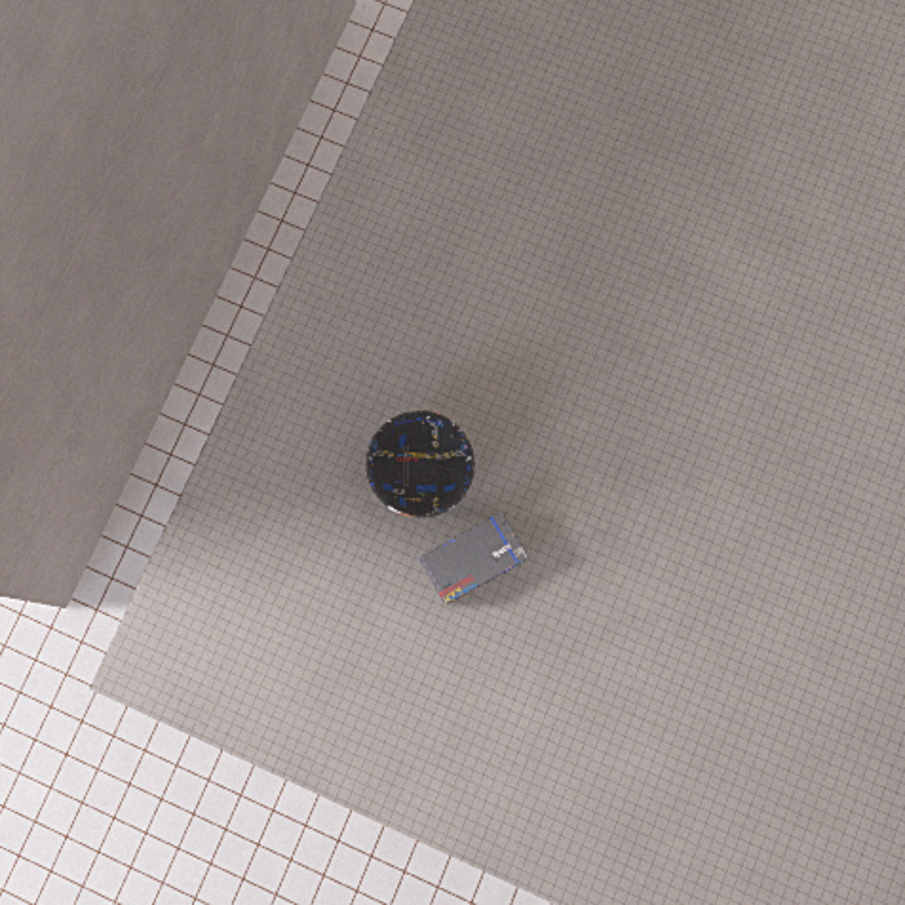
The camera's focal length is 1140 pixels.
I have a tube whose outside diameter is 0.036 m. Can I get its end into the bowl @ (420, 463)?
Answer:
Yep
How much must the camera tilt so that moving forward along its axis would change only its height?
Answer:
11 degrees
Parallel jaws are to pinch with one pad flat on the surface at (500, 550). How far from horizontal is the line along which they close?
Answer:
90 degrees
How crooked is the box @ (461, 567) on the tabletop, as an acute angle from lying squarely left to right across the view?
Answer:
30 degrees
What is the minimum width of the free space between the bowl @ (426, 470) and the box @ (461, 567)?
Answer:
0.020 m
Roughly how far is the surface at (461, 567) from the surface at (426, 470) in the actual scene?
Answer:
0.085 m
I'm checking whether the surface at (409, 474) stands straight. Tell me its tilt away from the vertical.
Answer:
90 degrees
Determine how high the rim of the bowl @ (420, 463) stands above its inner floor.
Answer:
0.038 m
